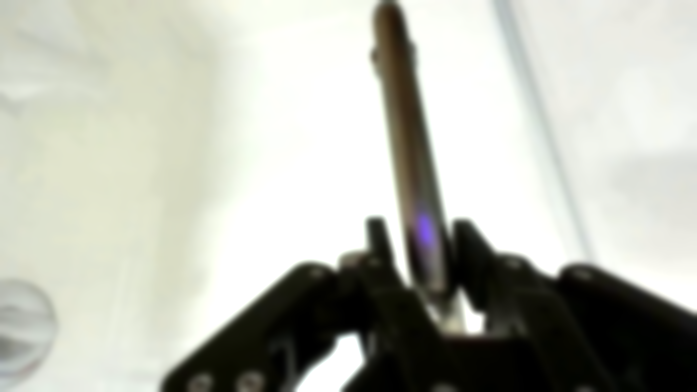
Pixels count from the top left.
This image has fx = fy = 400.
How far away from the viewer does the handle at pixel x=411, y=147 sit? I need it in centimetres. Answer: 18.0
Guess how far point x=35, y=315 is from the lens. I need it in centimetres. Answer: 62.8
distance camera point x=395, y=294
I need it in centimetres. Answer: 10.2
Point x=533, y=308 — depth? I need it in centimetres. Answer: 9.7
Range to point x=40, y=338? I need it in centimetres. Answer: 62.2
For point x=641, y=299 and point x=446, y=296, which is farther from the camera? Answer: point x=446, y=296
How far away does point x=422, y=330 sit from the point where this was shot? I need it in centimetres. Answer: 8.9
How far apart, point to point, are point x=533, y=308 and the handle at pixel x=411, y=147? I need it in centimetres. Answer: 9.8
